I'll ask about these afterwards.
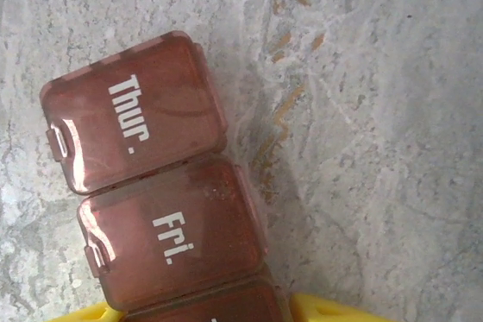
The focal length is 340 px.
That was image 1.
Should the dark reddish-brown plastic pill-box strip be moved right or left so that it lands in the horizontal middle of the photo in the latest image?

right

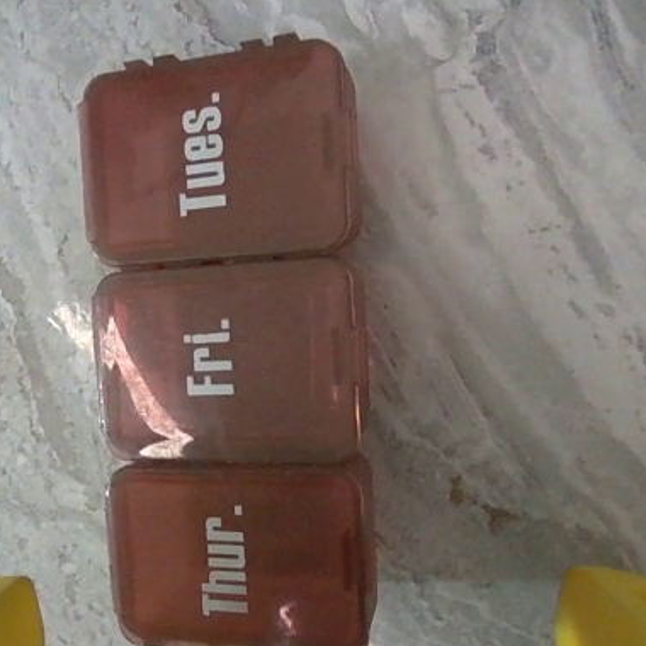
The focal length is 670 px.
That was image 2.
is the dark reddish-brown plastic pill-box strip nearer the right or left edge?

left

